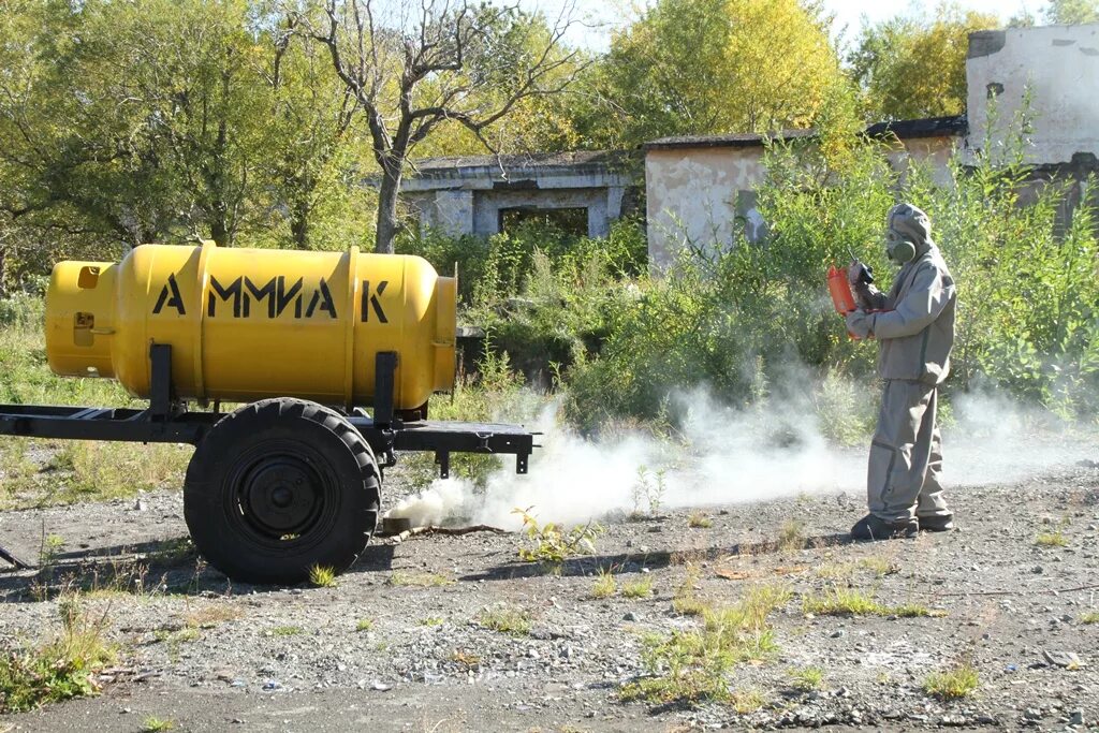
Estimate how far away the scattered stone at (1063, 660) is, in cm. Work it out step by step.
Opposite edges: (1044, 659), (1083, 662)
True size ≈ 16.8 cm
Size in pixels = √((1083 − 1044)² + (662 − 659)²) = 39 px
Focal length ≈ 1270 px
Depth = focal length × true size / size in pixels = 1270 × 16.8 / 39 = 547.1 cm
